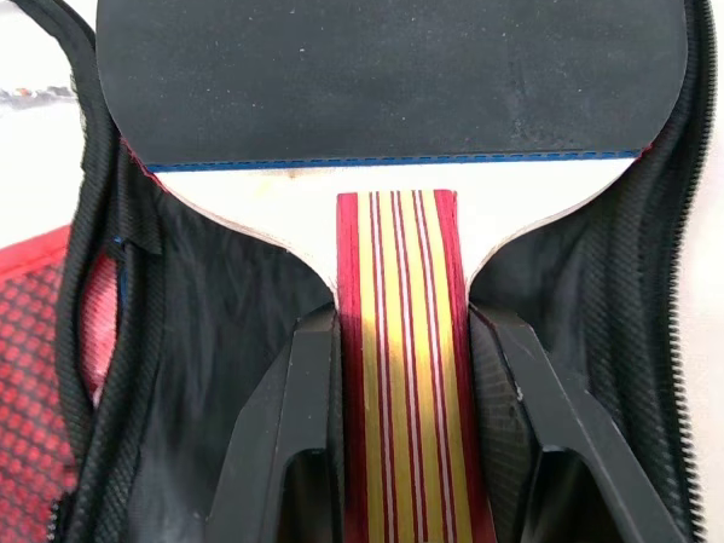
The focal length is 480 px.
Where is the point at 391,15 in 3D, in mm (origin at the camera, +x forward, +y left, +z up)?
(118, -7, 63)

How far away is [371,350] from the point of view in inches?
3.24

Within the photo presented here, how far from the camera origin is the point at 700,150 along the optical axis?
0.121 meters

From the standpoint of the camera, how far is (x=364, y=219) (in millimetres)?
99

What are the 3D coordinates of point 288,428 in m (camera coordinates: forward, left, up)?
(0.060, 0.009, -0.020)

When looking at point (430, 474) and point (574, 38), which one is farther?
point (574, 38)

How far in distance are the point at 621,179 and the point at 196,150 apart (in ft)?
0.334

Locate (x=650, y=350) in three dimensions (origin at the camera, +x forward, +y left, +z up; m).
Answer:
(0.105, -0.063, -0.017)

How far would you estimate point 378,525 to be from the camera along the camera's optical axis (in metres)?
0.074

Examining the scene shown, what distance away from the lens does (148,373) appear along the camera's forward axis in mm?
113

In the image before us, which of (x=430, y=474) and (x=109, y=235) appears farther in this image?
(x=109, y=235)

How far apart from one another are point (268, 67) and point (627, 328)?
0.103 meters

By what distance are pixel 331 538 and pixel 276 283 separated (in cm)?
6.6

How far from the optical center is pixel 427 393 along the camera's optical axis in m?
0.080

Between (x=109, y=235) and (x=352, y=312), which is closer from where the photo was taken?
(x=352, y=312)

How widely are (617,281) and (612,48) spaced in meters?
0.057

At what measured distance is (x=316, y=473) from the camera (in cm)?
6.0

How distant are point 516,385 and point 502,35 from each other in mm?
91

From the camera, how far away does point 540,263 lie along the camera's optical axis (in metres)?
0.113

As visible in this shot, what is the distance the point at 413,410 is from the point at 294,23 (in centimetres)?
9.6

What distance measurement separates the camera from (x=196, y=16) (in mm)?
114
